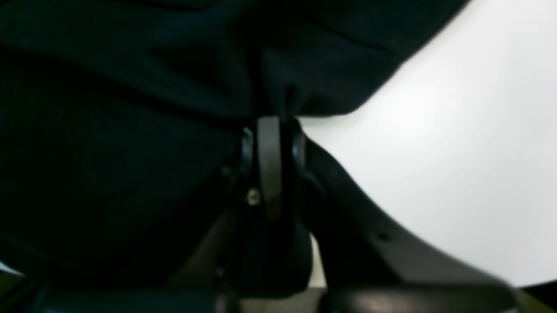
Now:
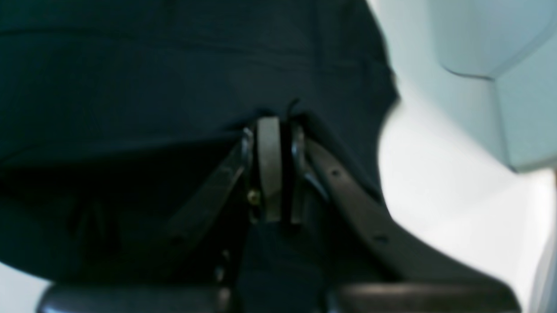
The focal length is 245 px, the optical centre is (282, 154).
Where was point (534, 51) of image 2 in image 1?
out of view
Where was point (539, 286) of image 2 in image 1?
out of view
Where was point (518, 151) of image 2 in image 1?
out of view
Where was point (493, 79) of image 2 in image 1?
out of view
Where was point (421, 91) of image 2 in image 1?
out of view
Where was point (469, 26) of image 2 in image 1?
out of view
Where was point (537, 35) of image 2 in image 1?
out of view
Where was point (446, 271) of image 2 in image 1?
on the gripper
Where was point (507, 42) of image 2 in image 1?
out of view
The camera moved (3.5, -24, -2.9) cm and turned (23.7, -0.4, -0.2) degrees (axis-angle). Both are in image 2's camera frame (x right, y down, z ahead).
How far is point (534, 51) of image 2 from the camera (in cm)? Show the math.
Same point in image 1: out of view, so can't triangulate
Estimated depth ~ 21.6 cm
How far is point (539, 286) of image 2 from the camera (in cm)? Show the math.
Same point in image 1: out of view, so can't triangulate
Estimated depth ~ 21.2 cm
